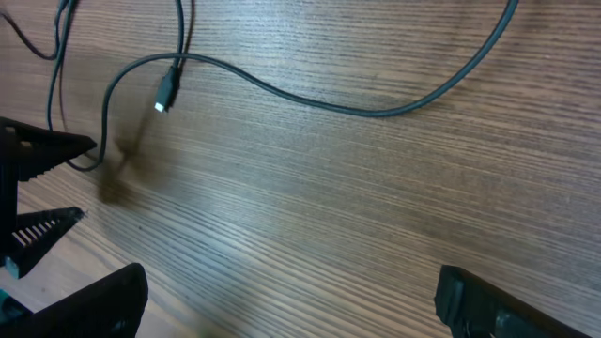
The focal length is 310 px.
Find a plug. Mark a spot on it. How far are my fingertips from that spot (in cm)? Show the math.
Where the fingertips would meet: pixel (296, 280), depth: about 9.5 cm
Plug: pixel (170, 83), depth: about 24.9 cm
Ahead = object depth - fingertip depth = 24.9 - 9.5 = 15.4 cm
Right of the fingertips: about -10.4 cm
Down from the fingertips: about -10.5 cm
Total distance = sqrt(ahead^2 + right^2 + down^2) = sqrt(15.4^2 + (-10.4)^2 + (-10.5)^2) = 21.3 cm
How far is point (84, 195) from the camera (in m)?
0.347
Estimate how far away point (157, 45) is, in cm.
25.1
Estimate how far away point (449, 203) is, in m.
0.180
